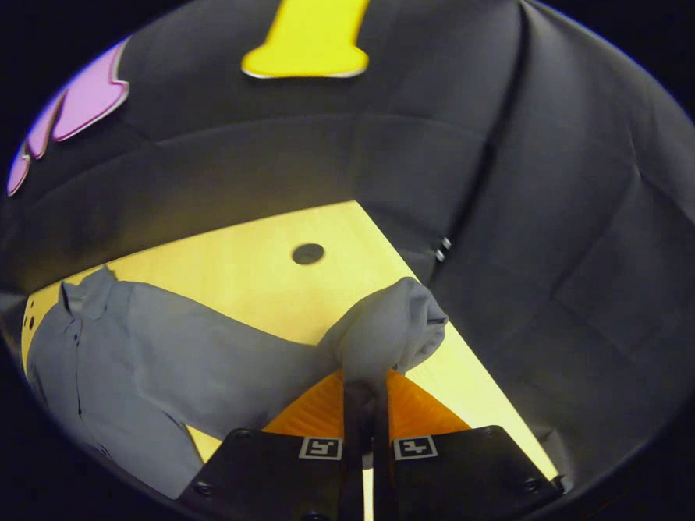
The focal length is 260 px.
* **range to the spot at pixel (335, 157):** 0.407m
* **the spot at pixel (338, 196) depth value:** 0.496m
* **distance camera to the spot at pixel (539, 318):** 0.403m
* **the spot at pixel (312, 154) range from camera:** 0.384m
